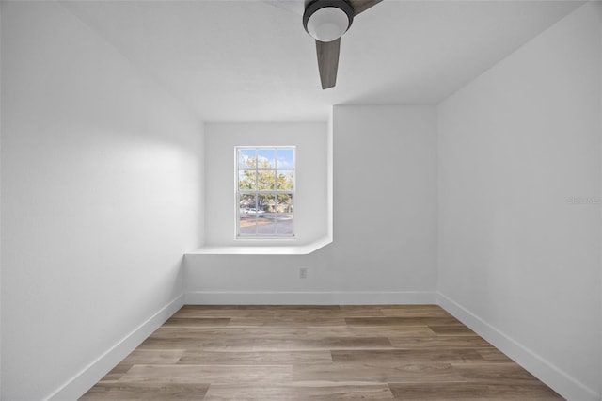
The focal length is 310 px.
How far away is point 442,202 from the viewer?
3.46 meters

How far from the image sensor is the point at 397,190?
358 cm

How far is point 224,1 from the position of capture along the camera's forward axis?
171 cm

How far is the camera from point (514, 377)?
2.09 metres

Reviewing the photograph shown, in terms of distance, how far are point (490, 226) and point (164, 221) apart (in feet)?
9.69

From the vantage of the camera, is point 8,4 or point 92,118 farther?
point 92,118

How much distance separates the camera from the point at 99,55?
2.08 m

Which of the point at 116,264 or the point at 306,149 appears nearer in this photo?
the point at 116,264

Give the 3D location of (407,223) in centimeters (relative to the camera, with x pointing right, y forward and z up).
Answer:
(123, 358, -27)

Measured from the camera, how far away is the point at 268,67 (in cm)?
252

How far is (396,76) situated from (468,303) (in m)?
2.20

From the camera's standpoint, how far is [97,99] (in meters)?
2.06

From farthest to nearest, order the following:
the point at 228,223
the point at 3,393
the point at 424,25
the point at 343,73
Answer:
the point at 228,223, the point at 343,73, the point at 424,25, the point at 3,393

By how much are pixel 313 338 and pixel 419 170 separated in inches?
85.3

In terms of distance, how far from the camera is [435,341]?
264 centimetres

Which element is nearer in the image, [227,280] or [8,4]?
[8,4]

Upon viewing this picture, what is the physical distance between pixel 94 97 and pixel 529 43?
116 inches

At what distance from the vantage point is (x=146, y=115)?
8.86ft

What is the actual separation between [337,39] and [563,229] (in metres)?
1.77

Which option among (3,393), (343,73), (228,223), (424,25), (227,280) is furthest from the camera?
(228,223)

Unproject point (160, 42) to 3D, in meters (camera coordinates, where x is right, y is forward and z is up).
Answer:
(-0.96, 2.13, 1.08)

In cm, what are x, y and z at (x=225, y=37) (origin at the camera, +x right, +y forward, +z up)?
(-50, 206, 108)

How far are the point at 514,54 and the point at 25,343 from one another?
352 centimetres
